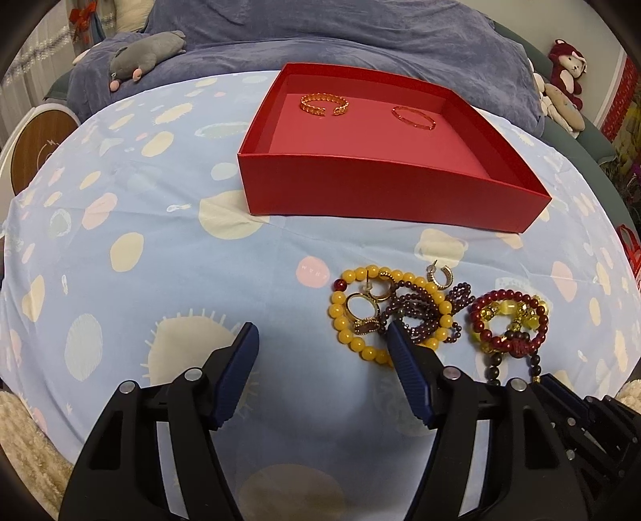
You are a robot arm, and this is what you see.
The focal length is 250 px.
In this image, the depth of pixel <224, 168> is roughly 7.4 in.
Relative to the camera, pixel <374, 342> sits at a depth of 4.8 in.
From the lens, pixel <165, 287> is about 5.0 in away.
The estimated depth of pixel <488, 170> from the camera is 8.5 in.
Pixel <417, 236> and pixel <506, 115> differ in depth, and the closer of them is pixel <417, 236>.
Measured in 3D, the distance from pixel <165, 287> to pixel <224, 168> is 4.4 in.
The image puts pixel <520, 236> at a depth of 6.8 in.
The distance of pixel <374, 342> from pixel <506, 115> is about 46.7 in.
